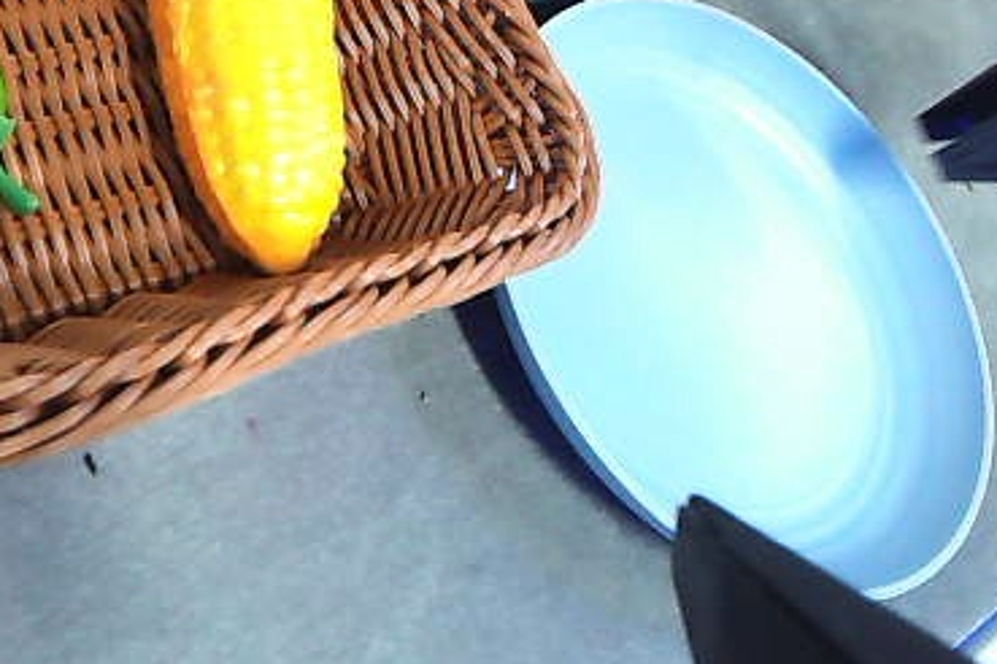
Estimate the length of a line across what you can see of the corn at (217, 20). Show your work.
Real size ≈ 4.6 cm
Opposite edges: (149, 29), (334, 5)
Apparent size = √((334 − 149)² + (29 − 5)²) = 187 px
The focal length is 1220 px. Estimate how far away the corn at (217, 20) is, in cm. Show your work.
Depth = focal length × real size ÷ apparent size = 1220 × 4.6 ÷ 187 = 30.0 cm
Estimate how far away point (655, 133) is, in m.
0.42
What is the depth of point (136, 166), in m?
0.30
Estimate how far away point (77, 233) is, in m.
0.29
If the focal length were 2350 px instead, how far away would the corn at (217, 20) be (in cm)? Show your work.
Depth = focal length × real size ÷ apparent size = 2350 × 4.6 ÷ 187 = 57.8 cm
